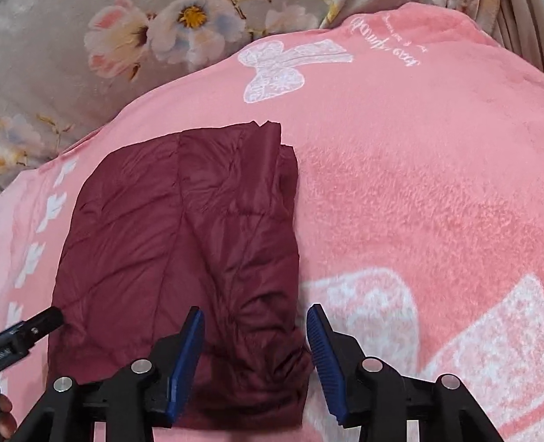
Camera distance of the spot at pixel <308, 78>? 409 mm
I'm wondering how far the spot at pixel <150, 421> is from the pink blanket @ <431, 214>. 230 mm
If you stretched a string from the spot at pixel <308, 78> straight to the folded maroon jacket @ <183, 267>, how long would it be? 378 mm
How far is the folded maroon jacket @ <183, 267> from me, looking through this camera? 169 mm
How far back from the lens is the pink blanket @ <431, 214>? 202 mm
